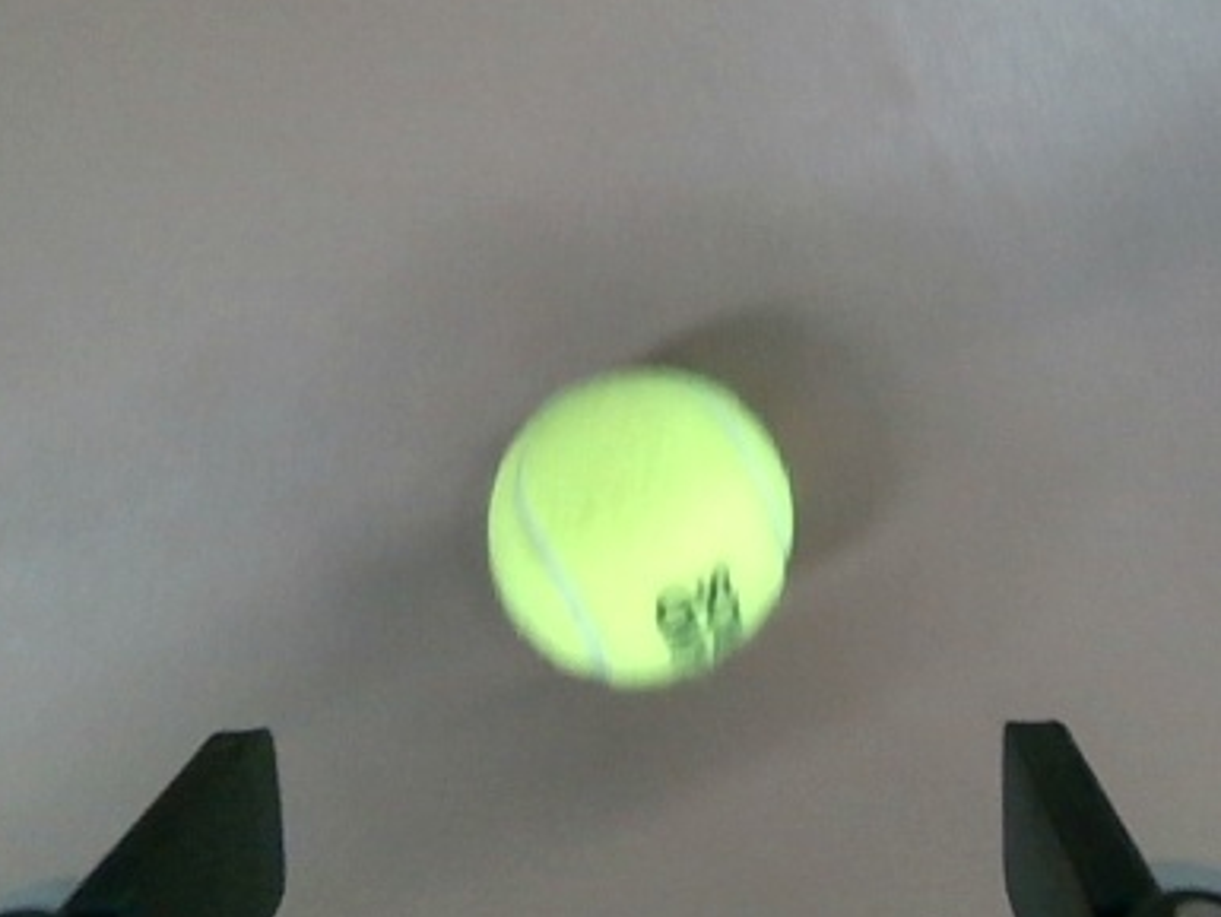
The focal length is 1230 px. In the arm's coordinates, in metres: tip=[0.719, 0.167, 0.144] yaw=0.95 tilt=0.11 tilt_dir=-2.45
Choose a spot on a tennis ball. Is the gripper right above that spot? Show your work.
Tennis ball: pixel (642, 502)
Spot straight below the gripper: (713, 557)
Offset right in the picture ≈ -0.014 m
Offset up in the picture ≈ 0.011 m
Picture right, in the arm's axes = (cos(yaw), sin(yaw)) = (cos(0.95), sin(0.95)) = (0.582, 0.813)
Picture up, in the arm's axes = (-sin(yaw), cos(yaw)) = (-0.813, 0.582)
Move = offset right × picture right + offset up × picture up = -0.014 × (0.582, 0.813) + 0.011 × (-0.813, 0.582) = (-0.017, -0.005) m
Goal = tip + move = (0.719, 0.167) + (-0.017, -0.005) = (0.702, 0.162) m
Distance to move = √((-0.017)² + (-0.005)²) = 0.018 m
Lined up (within 0.02 m)? 0.018 < 0.02, so yes
